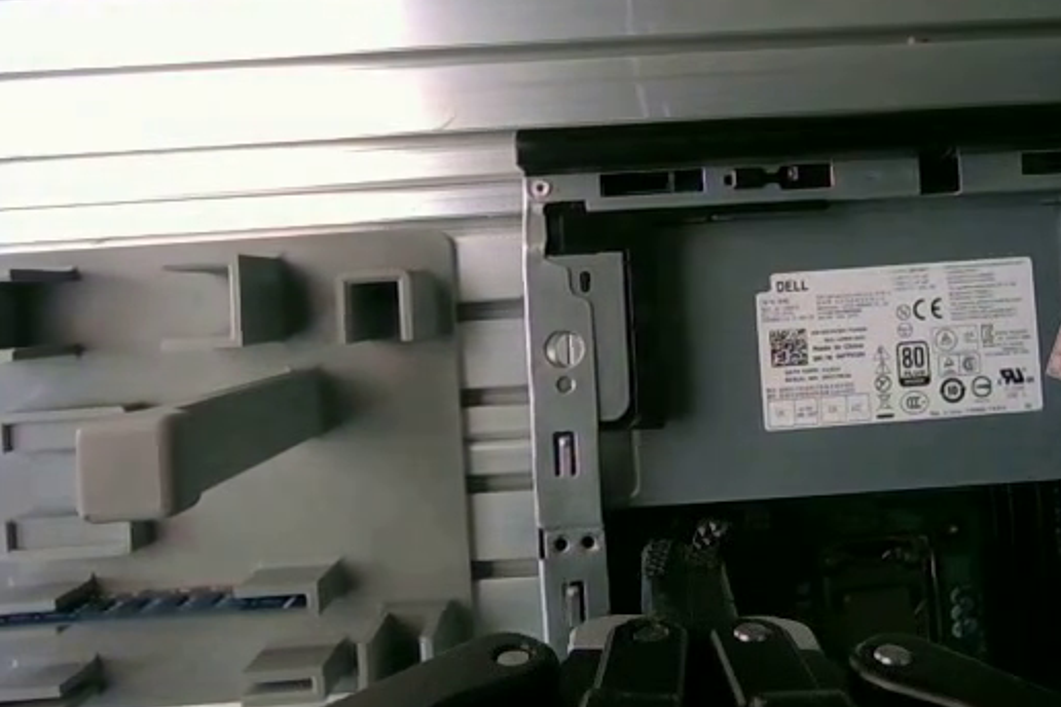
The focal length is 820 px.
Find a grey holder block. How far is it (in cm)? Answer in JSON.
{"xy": [149, 463], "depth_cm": 22.9}
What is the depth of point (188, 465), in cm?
24.0
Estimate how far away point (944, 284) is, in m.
0.223
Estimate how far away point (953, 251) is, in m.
0.223
